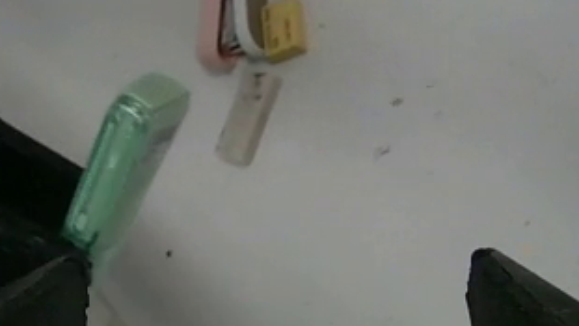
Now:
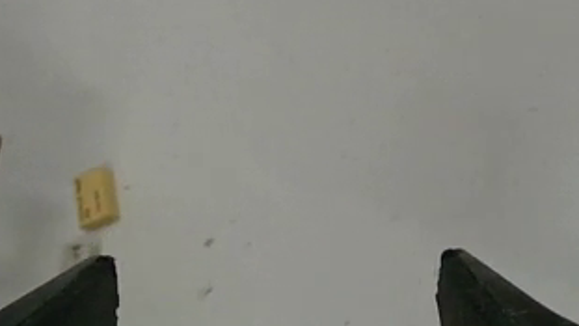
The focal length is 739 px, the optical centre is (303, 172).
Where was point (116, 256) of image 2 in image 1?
[296, 92]
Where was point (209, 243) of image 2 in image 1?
[397, 102]
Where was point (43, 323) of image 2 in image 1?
on the gripper
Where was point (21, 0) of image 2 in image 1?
out of view
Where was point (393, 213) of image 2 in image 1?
out of view
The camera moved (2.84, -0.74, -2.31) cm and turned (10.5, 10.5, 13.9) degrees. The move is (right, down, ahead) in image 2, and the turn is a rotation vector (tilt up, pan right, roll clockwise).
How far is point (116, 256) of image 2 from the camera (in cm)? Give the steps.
Match in image 1: (296, 92)
Lens distortion: small
Corrected for the turn = (296, 92) rotated by (-10.5, -10.5, -13.9) degrees = (157, 247)
Disparity in x = 157 − 116 = 41 px
Pixels from centre = 157 − 303 = -146 px
Depth = (focal length × move right − pixels from centre × move ahead) ÷ disparity = (739 × 2.84 − (-146) × (-2.31)) ÷ 41 = (2098.76 − 337.26) ÷ 41 = 1761.5 ÷ 41 = 43.0 cm
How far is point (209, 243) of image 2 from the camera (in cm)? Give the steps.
Match in image 1: (397, 102)
Lens distortion: small
Corrected for the turn = (397, 102) rotated by (-10.5, -10.5, -13.9) degrees = (259, 233)
Disparity in x = 259 − 209 = 50 px
Pixels from centre = 259 − 303 = -44 px
Depth = (focal length × move right − pixels from centre × move ahead) ÷ disparity = (739 × 2.84 − (-44) × (-2.31)) ÷ 50 = (2098.76 − 101.64) ÷ 50 = 1997.12 ÷ 50 = 39.9 cm
